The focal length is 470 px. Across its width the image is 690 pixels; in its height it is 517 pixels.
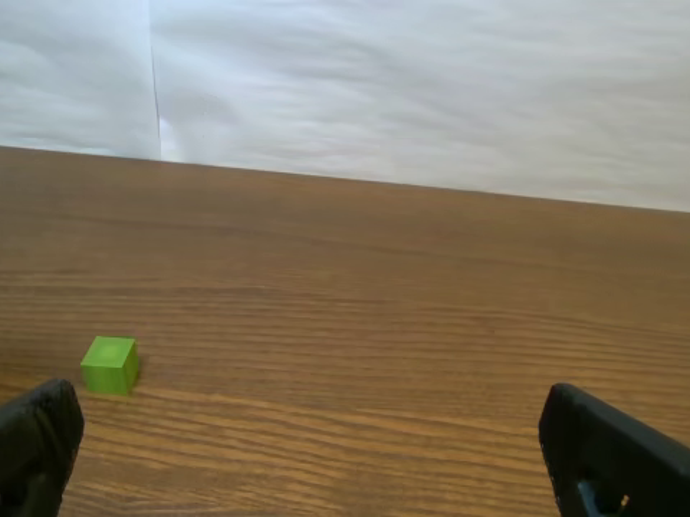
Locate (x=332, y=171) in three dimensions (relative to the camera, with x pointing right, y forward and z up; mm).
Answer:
(-18, 639, 117)

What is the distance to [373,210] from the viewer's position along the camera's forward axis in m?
0.571

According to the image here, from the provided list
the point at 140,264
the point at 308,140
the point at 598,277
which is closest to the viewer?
the point at 140,264

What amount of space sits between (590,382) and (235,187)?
0.426 metres

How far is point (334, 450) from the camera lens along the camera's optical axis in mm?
283

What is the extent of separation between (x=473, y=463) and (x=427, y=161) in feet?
1.400

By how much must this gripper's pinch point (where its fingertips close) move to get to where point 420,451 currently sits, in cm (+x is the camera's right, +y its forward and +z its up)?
(5.3, 19.3, -8.7)

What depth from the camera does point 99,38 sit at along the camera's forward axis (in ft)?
1.774

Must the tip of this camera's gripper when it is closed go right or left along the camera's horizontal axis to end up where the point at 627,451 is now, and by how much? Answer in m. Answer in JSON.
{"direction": "right", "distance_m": 0.052}

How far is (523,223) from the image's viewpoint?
1.928 ft

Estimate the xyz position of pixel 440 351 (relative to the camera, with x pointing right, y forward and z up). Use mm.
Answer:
(74, 373, -72)

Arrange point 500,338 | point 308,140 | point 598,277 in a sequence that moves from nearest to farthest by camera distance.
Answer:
point 500,338 < point 598,277 < point 308,140

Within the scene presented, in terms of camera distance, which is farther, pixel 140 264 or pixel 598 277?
pixel 598 277

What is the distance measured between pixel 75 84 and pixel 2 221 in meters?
0.218

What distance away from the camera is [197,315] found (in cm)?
37.1

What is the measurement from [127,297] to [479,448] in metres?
0.290

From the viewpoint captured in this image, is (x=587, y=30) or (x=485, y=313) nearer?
(x=485, y=313)

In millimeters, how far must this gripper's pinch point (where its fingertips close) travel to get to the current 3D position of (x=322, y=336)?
271

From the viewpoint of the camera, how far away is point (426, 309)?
1.367 ft

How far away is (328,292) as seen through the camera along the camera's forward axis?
1.376 feet

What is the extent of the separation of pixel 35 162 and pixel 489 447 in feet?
2.013

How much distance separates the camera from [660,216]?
652 millimetres

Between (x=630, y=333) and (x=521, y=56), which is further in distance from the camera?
(x=521, y=56)

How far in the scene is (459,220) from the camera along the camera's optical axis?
1.887 ft

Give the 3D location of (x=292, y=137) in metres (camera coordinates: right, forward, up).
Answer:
(-0.069, 0.612, 0.158)

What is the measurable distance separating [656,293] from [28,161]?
2.431 feet

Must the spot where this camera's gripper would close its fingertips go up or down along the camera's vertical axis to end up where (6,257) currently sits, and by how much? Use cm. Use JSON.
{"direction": "up", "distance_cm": 3.2}
